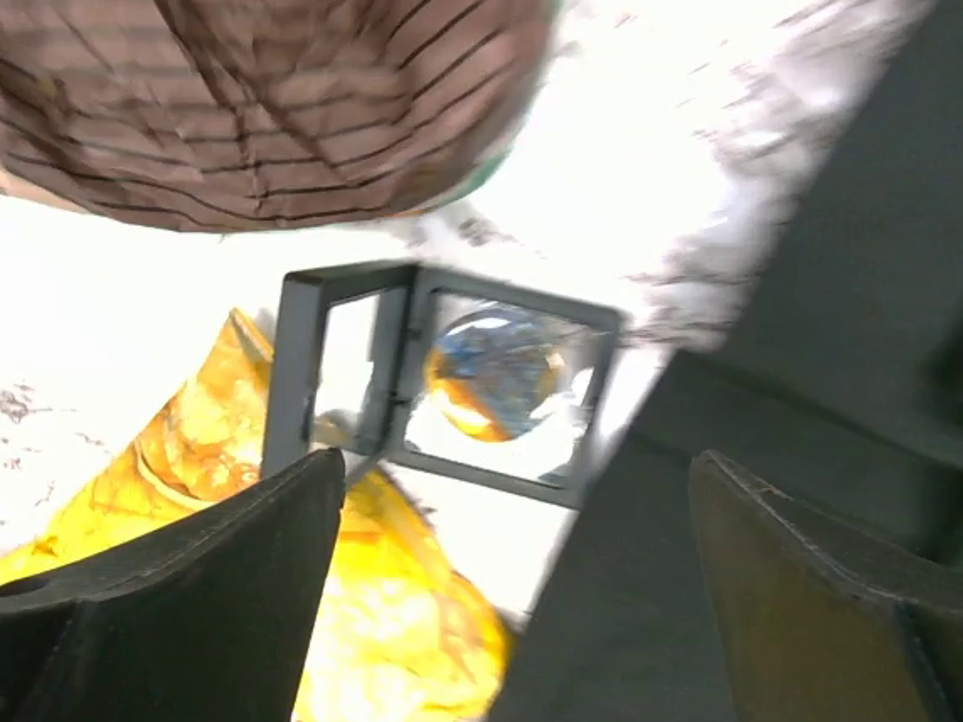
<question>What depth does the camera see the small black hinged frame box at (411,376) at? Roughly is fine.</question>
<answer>Estimated at 9 in.</answer>
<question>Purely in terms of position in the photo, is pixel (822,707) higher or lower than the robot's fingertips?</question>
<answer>In the photo, pixel (822,707) appears lower than the robot's fingertips.</answer>
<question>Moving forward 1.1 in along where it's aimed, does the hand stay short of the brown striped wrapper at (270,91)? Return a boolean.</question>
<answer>false</answer>
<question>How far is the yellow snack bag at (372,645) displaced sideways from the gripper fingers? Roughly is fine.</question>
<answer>About 2 in left, I think.</answer>
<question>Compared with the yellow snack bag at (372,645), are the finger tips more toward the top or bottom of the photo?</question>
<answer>The finger tips are closer to the top edge than the yellow snack bag at (372,645).</answer>
